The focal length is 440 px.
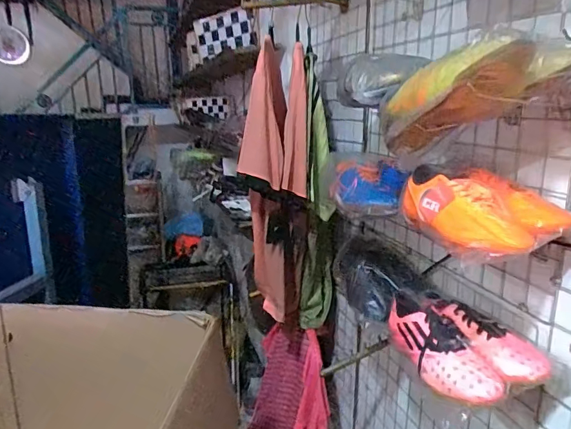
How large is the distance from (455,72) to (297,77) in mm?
564

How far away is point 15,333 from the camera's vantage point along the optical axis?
982 millimetres

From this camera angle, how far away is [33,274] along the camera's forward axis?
48.64 inches

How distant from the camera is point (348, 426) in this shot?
1.43 metres

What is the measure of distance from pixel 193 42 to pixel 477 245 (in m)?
2.11

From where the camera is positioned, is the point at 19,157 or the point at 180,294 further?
the point at 180,294

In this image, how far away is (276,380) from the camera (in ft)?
4.97

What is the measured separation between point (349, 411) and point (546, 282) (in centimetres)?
92.9

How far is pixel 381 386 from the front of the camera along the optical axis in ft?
3.95

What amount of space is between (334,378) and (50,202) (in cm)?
103.4

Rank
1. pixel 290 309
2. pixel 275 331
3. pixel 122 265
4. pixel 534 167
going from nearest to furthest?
1. pixel 534 167
2. pixel 290 309
3. pixel 275 331
4. pixel 122 265

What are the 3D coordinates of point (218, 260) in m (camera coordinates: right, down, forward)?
(-0.354, 0.242, 2.364)

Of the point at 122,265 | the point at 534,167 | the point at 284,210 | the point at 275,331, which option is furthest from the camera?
the point at 122,265

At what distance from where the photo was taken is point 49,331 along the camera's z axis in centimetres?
102.8

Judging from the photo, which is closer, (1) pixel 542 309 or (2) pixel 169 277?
(1) pixel 542 309

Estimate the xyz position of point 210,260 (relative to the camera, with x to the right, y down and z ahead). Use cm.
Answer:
(-39.5, 24.0, 234.4)

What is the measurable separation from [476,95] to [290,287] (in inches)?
30.89

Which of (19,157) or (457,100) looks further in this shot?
(19,157)

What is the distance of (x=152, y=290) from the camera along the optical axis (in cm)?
246.6

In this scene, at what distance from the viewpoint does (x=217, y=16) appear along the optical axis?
1.93 meters

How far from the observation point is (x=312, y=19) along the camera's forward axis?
4.479 ft

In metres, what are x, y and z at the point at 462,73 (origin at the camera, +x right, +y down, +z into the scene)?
(0.212, -0.168, 0.516)

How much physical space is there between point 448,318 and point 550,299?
0.16 m
